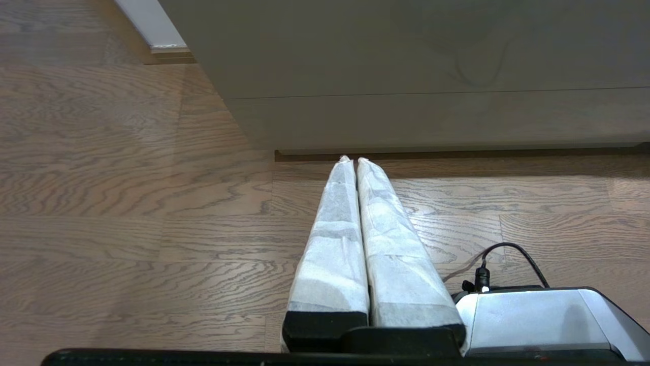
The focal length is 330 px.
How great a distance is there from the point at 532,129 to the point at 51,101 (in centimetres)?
141.6

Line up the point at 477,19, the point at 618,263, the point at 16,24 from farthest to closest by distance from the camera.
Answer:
the point at 16,24
the point at 618,263
the point at 477,19

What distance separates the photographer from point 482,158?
94.4 cm

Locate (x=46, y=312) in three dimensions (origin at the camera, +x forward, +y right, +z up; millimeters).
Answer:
(899, -761, -338)

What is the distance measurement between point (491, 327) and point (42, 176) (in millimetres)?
1260

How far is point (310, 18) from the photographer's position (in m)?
0.43

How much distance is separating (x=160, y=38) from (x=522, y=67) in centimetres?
100.2

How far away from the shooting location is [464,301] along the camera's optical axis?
0.60m

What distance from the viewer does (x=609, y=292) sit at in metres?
0.83

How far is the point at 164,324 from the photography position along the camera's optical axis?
33.89 inches

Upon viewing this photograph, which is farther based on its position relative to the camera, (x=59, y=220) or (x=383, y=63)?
(x=59, y=220)

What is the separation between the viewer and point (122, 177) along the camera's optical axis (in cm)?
98.1

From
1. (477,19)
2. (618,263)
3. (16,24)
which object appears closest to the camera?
(477,19)

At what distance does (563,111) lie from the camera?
0.68 meters

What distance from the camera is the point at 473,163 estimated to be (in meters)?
0.94

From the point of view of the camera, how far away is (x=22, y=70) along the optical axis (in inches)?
44.01

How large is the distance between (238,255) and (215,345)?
227mm

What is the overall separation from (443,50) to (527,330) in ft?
1.64

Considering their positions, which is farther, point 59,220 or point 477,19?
point 59,220

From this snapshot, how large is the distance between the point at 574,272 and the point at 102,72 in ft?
5.01

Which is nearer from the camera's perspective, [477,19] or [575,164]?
[477,19]

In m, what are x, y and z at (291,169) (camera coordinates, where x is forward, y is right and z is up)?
(0.959, -0.098, 0.056)

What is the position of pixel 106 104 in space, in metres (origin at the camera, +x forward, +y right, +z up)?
(1.057, -0.703, 0.270)
